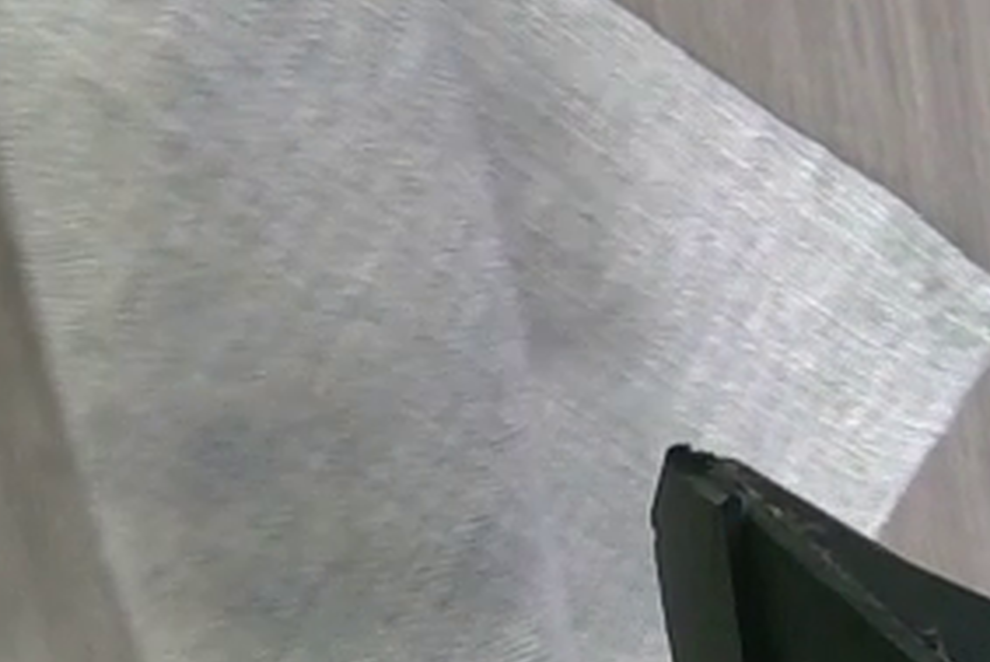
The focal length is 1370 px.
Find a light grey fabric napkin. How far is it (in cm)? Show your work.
Pixel: (400, 239)
Edge pixels: (68, 424), (874, 186)
Span in pixels = √((874 − 68)² + (424 − 186)²) = 840 px
Physical span ≈ 12.9 cm
Depth = focal length × physical span ÷ span in pixels = 1370 × 12.9 ÷ 840 = 21.0 cm
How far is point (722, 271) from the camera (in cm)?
21.3
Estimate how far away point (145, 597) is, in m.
0.200
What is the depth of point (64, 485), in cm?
19.6
